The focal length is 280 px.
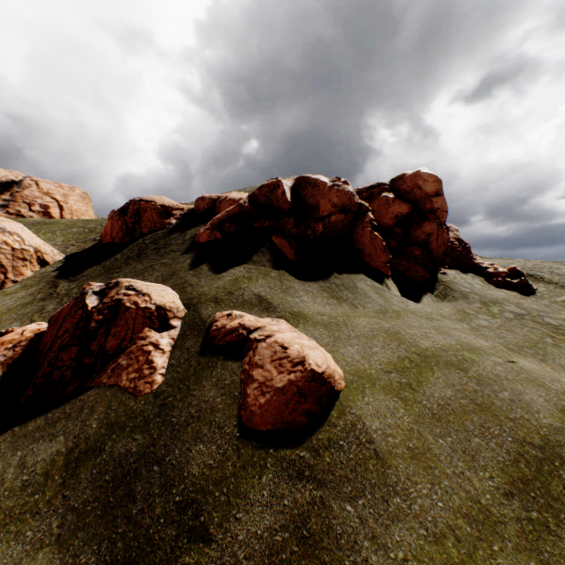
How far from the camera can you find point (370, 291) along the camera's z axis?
1418 cm

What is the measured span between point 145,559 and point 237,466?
206 centimetres

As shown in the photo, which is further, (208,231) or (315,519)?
(208,231)

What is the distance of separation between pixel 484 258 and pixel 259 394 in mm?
72941

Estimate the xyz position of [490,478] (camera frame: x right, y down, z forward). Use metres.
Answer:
(4.65, 4.37, 6.35)

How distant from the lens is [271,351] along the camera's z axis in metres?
8.10

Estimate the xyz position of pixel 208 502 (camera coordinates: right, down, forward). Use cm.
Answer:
(-145, 433, 559)

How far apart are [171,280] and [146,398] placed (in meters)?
6.29

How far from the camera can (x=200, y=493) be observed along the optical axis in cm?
575

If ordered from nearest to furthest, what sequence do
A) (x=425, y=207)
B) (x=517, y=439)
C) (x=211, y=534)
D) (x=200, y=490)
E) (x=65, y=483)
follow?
(x=211, y=534) → (x=200, y=490) → (x=65, y=483) → (x=517, y=439) → (x=425, y=207)

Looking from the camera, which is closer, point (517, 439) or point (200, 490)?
point (200, 490)

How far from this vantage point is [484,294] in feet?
62.5

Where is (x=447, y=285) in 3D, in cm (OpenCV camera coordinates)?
(1144, 18, 1971)

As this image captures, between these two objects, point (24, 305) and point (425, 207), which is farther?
point (425, 207)

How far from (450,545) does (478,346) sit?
827 centimetres

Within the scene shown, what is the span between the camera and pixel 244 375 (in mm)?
7945

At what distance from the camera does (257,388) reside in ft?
24.0

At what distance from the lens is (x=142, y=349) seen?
9489mm

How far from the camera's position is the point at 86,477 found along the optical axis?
6642 millimetres

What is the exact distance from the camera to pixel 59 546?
568 cm

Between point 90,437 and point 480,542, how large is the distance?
9018mm

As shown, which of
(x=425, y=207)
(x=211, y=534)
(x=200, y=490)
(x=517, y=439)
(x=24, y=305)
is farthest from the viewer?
(x=425, y=207)

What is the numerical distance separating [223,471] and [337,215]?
13.3m
